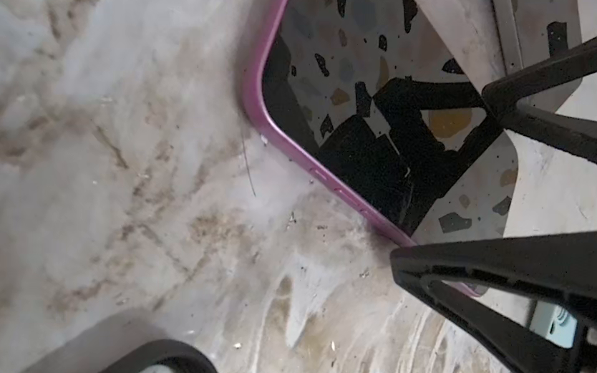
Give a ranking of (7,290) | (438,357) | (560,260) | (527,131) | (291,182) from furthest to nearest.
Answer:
(527,131)
(438,357)
(291,182)
(560,260)
(7,290)

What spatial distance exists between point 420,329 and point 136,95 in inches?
5.41

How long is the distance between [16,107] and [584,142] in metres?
0.21

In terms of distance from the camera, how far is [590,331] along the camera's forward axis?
129mm

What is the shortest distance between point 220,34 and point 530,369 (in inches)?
5.23

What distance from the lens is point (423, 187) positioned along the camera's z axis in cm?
18.7

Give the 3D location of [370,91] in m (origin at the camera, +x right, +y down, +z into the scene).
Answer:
(0.023, -0.027, 0.169)

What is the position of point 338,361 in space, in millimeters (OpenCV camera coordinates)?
(14, 58, 164)

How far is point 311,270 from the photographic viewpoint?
159 mm

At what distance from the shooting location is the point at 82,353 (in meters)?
0.11

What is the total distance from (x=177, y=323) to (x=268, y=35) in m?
0.08

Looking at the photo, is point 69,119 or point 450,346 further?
point 450,346

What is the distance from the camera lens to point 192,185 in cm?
13.4

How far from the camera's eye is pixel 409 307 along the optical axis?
0.19m

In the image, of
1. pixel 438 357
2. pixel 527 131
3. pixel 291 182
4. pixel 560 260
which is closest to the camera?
pixel 560 260

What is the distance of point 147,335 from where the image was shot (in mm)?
121

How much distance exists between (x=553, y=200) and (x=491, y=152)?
8.7 cm

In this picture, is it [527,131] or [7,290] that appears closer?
[7,290]

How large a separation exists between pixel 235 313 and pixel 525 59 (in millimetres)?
185

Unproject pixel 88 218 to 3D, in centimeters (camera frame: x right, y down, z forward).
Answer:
(-5.0, 0.8, 11.5)

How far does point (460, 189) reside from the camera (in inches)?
8.02

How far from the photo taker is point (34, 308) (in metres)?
0.10
